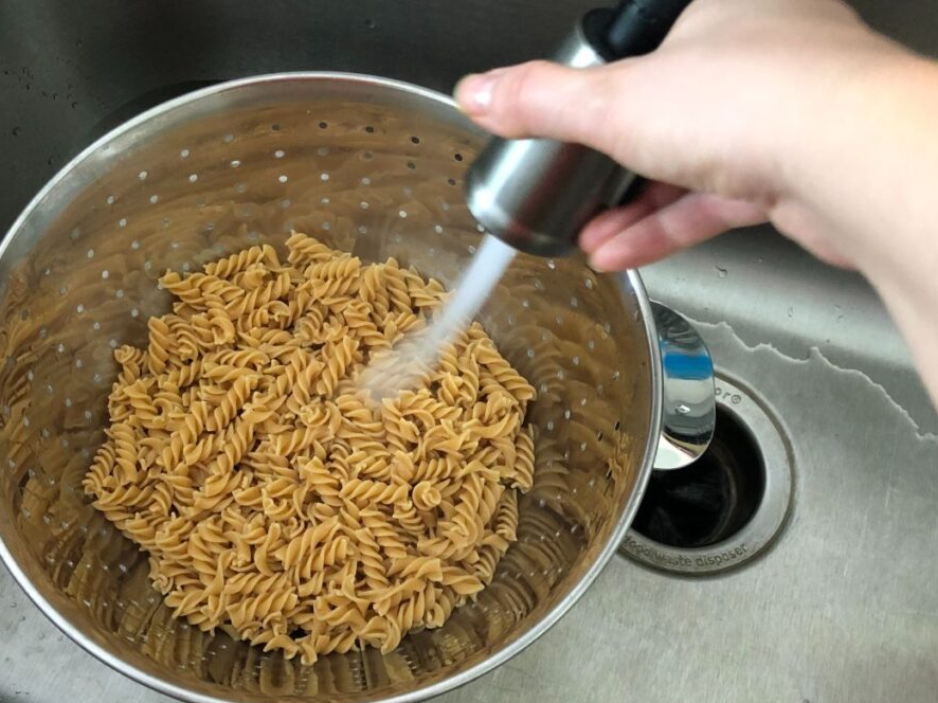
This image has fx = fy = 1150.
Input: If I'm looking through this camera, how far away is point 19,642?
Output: 22.9 inches
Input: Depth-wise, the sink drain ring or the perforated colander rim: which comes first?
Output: The perforated colander rim
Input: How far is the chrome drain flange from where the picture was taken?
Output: 24.7 inches
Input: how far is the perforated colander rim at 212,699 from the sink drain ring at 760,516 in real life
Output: 12.6 inches
